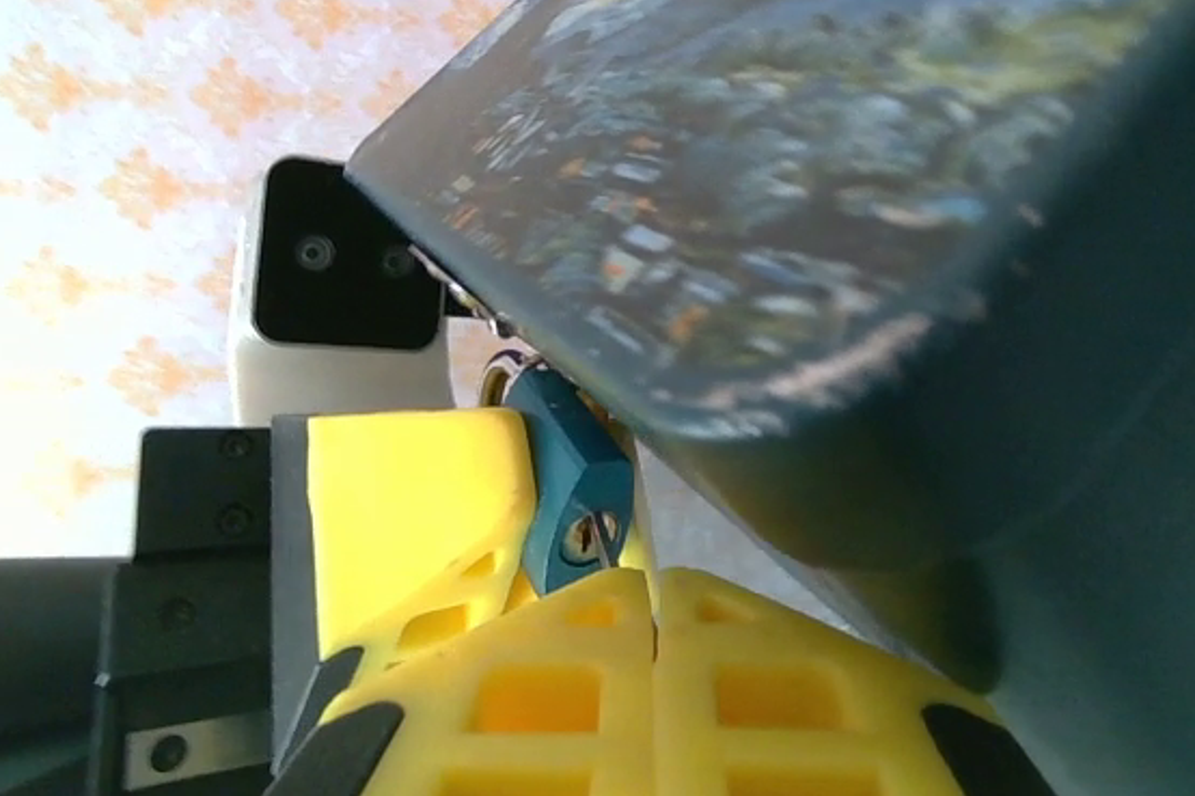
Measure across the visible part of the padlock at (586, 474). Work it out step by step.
Actual size: about 1.3 cm
Edge pixels: (538, 480), (633, 469)
Size in pixels = sqrt((633 - 538)^2 + (480 - 469)^2) = 96 px
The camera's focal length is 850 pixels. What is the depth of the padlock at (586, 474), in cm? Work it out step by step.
Depth = focal length * actual size / size in pixels = 850 * 1.3 / 96 = 11.5 cm
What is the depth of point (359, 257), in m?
0.190
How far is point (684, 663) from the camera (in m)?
0.070
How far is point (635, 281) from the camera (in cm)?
6.5
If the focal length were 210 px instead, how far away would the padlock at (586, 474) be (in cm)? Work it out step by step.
Depth = focal length * actual size / size in pixels = 210 * 1.3 / 96 = 2.8 cm
